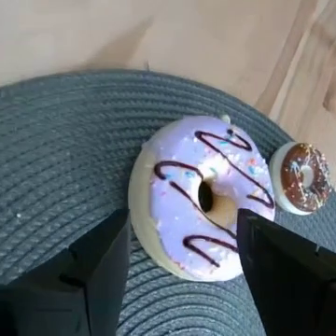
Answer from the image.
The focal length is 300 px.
Operator: How far into the scene is the lilac donut at (201, 195), counting from the camera (cm)? Return JSON.
Robot: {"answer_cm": 14.9}
Operator: Next, the distance between the surface at (97, 170) and the lilac donut at (201, 195). I need it in cm. Return JSON.
Robot: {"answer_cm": 5.2}
Operator: How far away from the viewer does the small brown donut at (306, 175) sit (cm)? Return JSON.
Robot: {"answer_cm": 19.8}
Operator: Camera distance of the surface at (125, 174) (cm)? Return JSON.
Robot: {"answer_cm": 15.3}
Operator: Tell me the distance from the viewpoint to the surface at (46, 169). I need it in cm. Return JSON.
Robot: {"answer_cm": 13.5}
